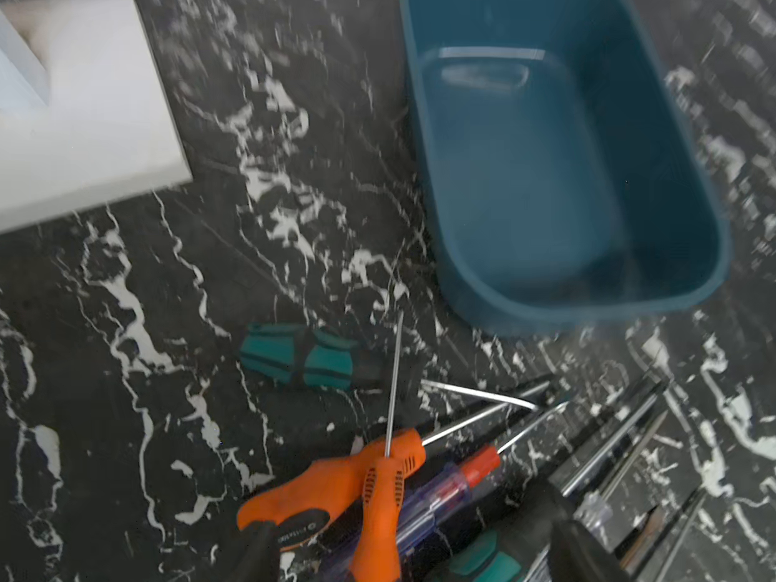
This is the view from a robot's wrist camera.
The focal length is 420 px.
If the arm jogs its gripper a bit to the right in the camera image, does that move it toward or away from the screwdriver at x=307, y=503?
Away from

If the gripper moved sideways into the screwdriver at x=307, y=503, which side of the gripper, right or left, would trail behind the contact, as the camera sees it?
Right

